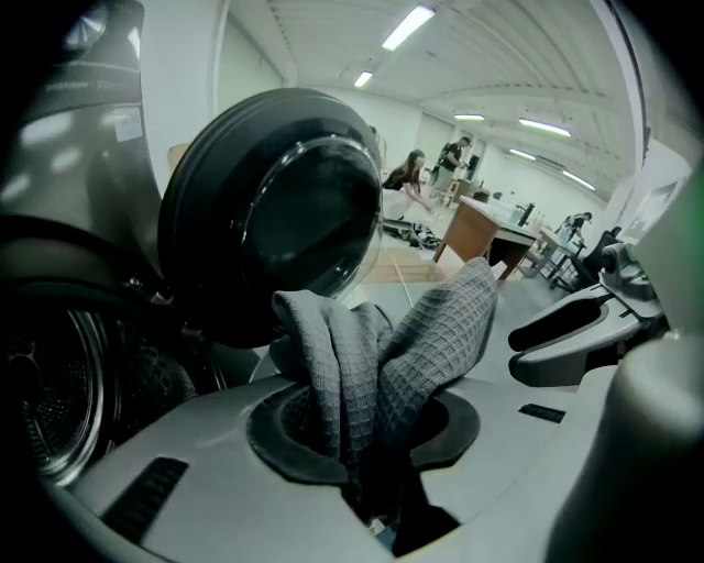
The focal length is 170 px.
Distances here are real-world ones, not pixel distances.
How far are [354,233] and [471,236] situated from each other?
0.977 meters

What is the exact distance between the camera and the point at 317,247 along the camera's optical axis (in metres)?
0.269

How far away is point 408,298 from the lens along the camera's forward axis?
2.775ft

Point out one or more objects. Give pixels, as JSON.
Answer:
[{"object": "grey waffle cloth", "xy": [435, 330]}]

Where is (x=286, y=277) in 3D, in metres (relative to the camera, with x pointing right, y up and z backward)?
(-0.102, 0.005, -0.233)

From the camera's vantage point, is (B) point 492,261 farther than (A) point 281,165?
Yes

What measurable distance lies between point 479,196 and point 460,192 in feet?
2.167

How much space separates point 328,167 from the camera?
19.4cm

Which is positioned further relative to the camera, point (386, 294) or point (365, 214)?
point (386, 294)

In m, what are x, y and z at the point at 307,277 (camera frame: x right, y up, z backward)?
(-0.086, 0.006, -0.287)

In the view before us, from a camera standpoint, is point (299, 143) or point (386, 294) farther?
point (386, 294)

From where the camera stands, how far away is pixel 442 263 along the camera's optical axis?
1.364m

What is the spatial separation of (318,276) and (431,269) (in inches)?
44.96

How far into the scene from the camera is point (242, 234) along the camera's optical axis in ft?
0.462

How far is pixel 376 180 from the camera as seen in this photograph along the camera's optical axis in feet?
0.995

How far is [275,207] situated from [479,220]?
1.145m

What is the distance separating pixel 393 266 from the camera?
3.866 ft

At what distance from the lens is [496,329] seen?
775 millimetres
